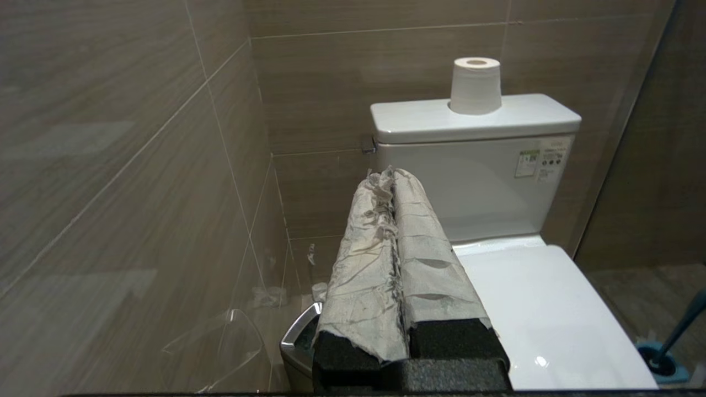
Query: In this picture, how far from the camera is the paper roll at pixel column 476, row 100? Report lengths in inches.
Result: 31.8
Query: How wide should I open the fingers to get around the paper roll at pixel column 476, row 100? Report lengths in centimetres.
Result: 10.6
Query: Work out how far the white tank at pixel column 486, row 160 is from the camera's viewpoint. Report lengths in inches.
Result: 31.7
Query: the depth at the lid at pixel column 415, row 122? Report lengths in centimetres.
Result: 78.9
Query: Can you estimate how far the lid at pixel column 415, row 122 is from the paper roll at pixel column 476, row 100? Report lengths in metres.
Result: 0.155
